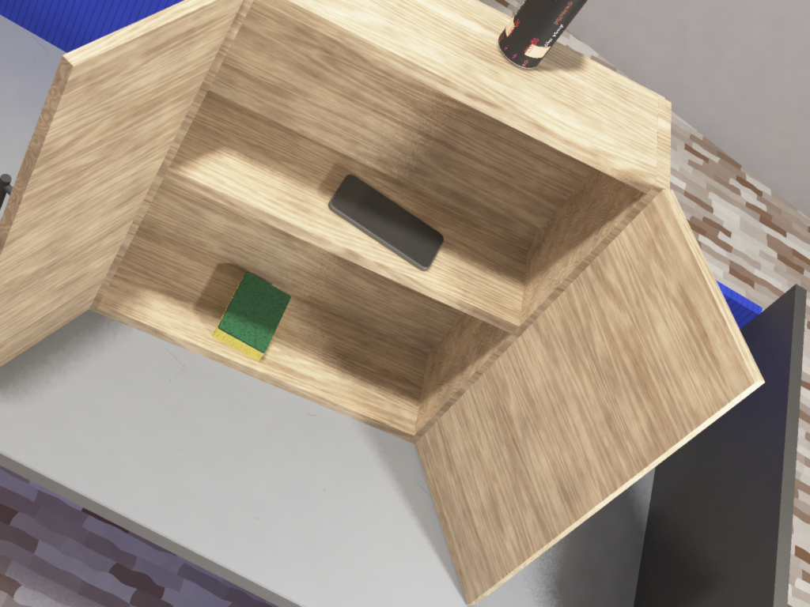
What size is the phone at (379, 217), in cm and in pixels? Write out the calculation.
Real size ≈ 14.9 cm
Edges: (337, 189), (436, 255)
Size in pixels = √((436 - 337)² + (255 - 189)²) = 119 px
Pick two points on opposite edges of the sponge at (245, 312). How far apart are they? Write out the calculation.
Real size ≈ 7.3 cm
Edges: (229, 304), (276, 328)
Size in pixels = √((276 - 229)² + (328 - 304)²) = 53 px
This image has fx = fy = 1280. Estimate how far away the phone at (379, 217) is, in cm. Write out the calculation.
Distance from the camera = focal length × real size / size in pixels = 1280 × 14.9 / 119 = 160.3 cm
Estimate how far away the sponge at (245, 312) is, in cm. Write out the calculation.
Distance from the camera = focal length × real size / size in pixels = 1280 × 7.3 / 53 = 176.3 cm
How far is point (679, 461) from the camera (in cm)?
196.3
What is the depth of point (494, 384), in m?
1.668
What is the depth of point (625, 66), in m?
4.232
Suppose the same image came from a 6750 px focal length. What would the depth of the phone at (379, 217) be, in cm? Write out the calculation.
Distance from the camera = focal length × real size / size in pixels = 6750 × 14.9 / 119 = 845.2 cm
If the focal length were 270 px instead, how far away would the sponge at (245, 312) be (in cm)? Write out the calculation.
Distance from the camera = focal length × real size / size in pixels = 270 × 7.3 / 53 = 37.2 cm
